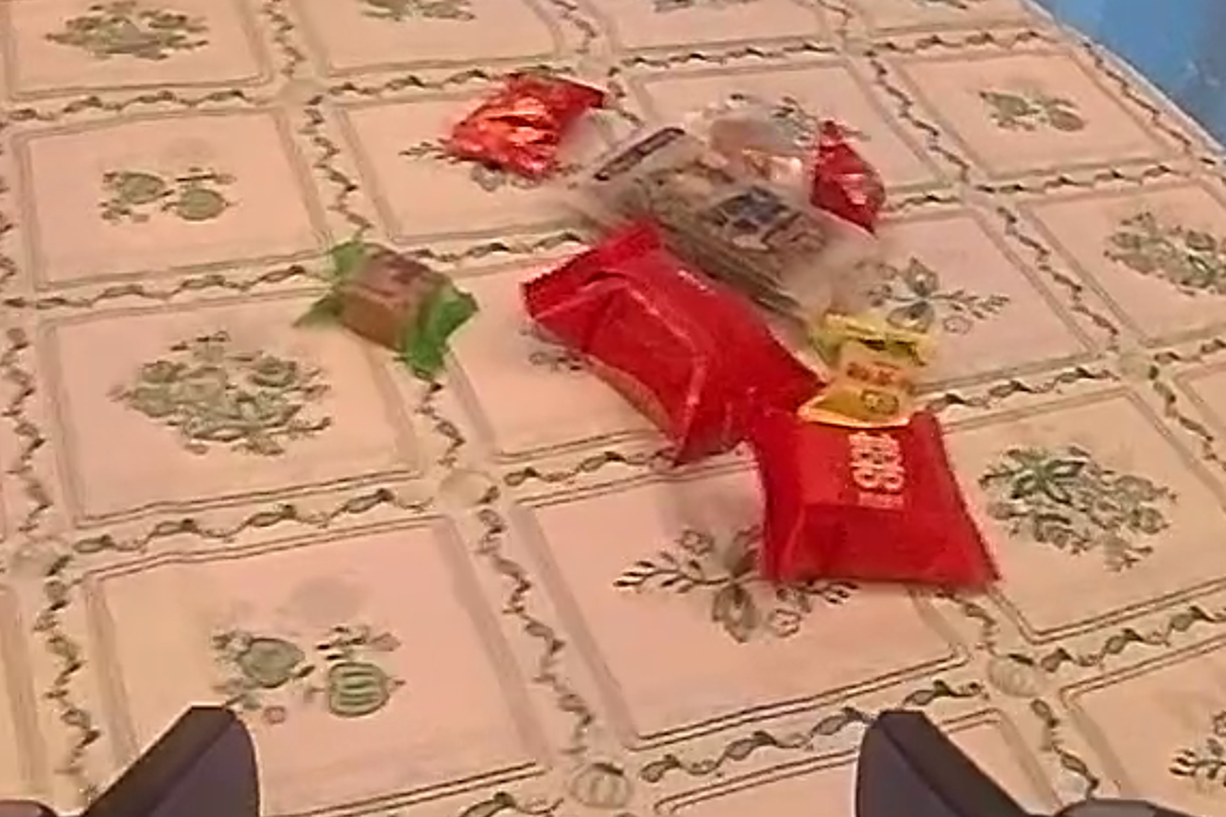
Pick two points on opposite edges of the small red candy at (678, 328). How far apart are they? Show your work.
True size: about 3.4 cm
Opposite edges: (622, 386), (720, 287)
Apparent size = sqrt((720 - 622)^2 + (386 - 287)^2) = 139 px
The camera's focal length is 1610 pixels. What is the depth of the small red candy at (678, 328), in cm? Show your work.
Depth = focal length * true size / apparent size = 1610 * 3.4 / 139 = 39.4 cm
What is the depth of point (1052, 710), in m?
0.342
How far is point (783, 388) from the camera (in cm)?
39.5
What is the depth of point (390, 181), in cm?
46.5
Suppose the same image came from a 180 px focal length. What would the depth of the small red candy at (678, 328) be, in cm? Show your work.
Depth = focal length * true size / apparent size = 180 * 3.4 / 139 = 4.4 cm
